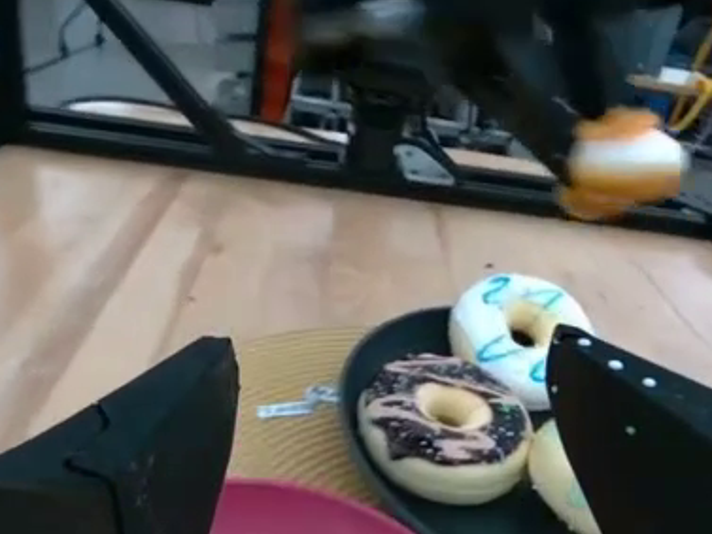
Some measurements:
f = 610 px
Input: what is distance of the chocolate donut near (442,417) to the camera
(in centimeters) Just the number.
Output: 30.0
Input: what is distance of the spot at (350,172) to the camera
(in centimeters) Just the number.
Output: 60.3
Input: what is distance of the spot at (382,12) to the camera
(in centimeters) Just the number.
Output: 20.8
Input: what is distance of the spot at (299,282) to the camera
(in centimeters) Just the number.
Output: 44.3
Input: what is distance of the spot at (34,142) to the camera
(in centimeters) Just the number.
Output: 58.6
Input: what is distance of the spot at (694,506) to the camera
(in centimeters) Just the number.
Output: 7.2
Input: how far away is the spot at (348,423) from the camera in this shot
(in centimeters) Just the number.
Output: 28.4
Input: Where along the depth axis is the spot at (348,185), counting from the camera? (in centimeters) Just the number.
Output: 60.6
